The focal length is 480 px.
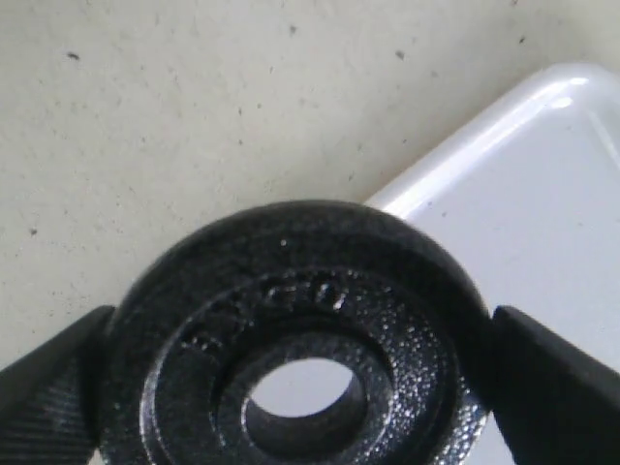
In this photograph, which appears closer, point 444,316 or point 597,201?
point 444,316

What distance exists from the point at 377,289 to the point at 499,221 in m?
0.127

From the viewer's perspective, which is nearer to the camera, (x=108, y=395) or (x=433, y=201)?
(x=108, y=395)

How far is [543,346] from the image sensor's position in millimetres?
95

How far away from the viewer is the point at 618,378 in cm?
8.4

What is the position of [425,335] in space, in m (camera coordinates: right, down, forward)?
(0.026, 0.027, 0.106)

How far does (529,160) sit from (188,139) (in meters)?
0.142

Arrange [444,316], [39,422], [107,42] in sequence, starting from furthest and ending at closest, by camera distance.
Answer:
[107,42] → [444,316] → [39,422]

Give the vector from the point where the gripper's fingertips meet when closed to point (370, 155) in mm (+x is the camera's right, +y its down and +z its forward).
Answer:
(26, -55, 79)

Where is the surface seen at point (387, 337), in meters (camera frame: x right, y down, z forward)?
(0.017, 0.028, 0.105)

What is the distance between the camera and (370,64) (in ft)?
0.626

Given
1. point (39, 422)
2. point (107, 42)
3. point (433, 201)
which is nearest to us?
point (39, 422)

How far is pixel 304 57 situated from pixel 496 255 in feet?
0.389

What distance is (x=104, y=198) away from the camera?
194 mm

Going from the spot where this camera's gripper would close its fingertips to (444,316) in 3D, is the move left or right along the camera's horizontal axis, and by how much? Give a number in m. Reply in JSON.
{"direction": "right", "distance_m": 0.030}

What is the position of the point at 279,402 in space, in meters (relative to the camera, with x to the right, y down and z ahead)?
(-0.005, 0.030, 0.075)

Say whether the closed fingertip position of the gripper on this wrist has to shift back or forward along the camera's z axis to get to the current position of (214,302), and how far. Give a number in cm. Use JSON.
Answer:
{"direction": "back", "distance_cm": 2.2}

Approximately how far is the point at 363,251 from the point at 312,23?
11.9cm

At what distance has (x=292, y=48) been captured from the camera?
0.187m

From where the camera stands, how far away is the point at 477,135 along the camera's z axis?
0.632 feet

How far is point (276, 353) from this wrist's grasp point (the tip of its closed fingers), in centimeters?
2.8

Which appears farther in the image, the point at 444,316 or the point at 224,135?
the point at 224,135

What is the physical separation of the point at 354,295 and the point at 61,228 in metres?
0.145

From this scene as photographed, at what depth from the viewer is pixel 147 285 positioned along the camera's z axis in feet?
0.321

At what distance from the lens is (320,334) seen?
9.6 centimetres

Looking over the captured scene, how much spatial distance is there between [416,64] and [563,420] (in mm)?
143

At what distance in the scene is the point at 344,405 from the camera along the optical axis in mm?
74
